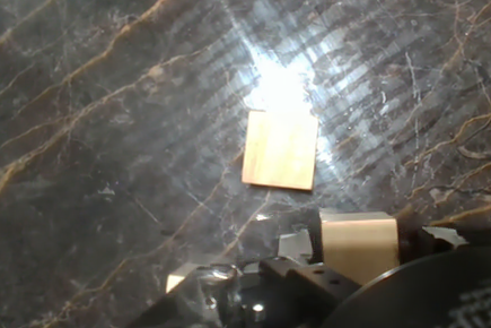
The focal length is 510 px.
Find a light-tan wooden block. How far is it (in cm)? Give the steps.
Position in the image: (280, 154)
Opposite edges: (276, 185), (284, 113)
Size in pixels = √((284 - 276)² + (185 - 113)²) = 72 px
Physical size ≈ 2.9 cm
Depth = focal length × physical size / size in pixels = 510 × 2.9 / 72 = 20.5 cm
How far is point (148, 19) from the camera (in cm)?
24.5
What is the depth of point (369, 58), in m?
0.238
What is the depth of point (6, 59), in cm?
24.7
